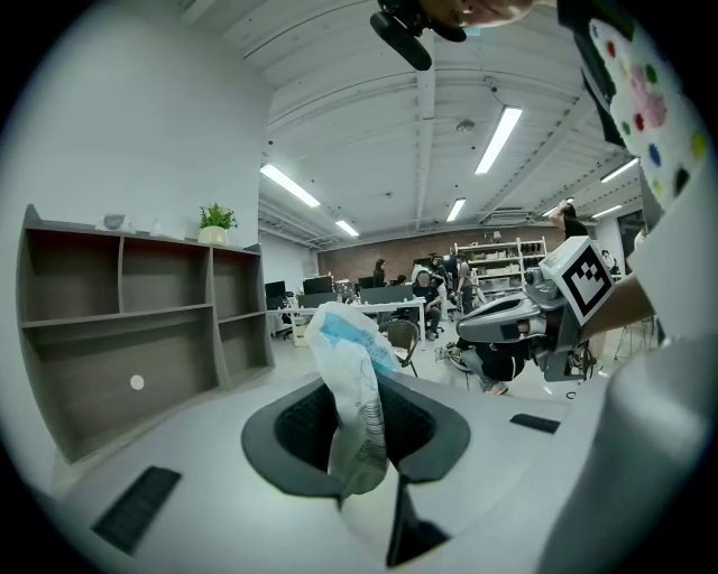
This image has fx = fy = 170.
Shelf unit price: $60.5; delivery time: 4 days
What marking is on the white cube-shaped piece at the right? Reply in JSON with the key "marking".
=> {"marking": "black and white square fiducial pattern"}
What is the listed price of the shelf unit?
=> The shelf unit is listed at $60.5.
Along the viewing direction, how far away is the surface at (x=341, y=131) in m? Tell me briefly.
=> Maybe 1.64 m.
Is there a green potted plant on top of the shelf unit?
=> Yes, a green plant in a pale pot sits on top of the shelf unit.
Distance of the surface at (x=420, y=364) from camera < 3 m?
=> Yes.
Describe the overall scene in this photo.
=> This is a fisheye view of a bright, busy workspace with a white ceiling and long strip lights. In the foreground, dark gripper jaws are around a crumpled white and blue item, with an empty shelf unit on the left. People, desks and monitors can be seen further back.
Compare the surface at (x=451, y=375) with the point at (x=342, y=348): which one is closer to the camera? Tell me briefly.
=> The point at (x=342, y=348) is closer.
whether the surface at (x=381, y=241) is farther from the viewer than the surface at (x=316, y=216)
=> Yes.
